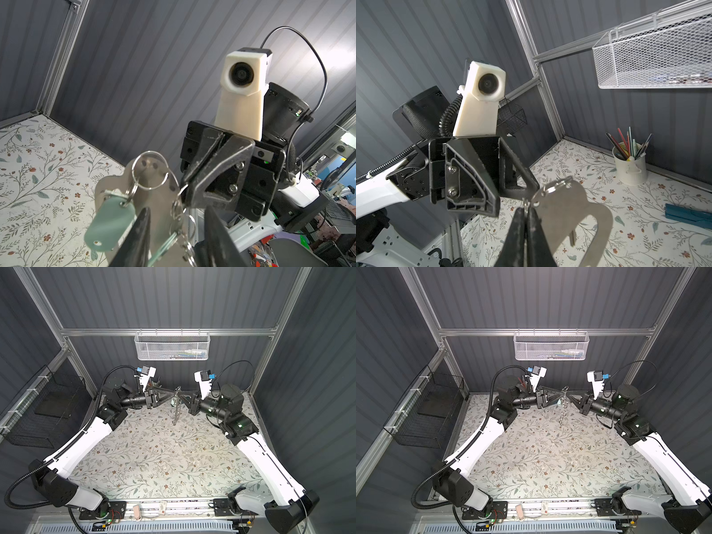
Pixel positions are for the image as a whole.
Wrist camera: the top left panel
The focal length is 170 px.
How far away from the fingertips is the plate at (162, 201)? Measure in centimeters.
It measures 1.6 cm.

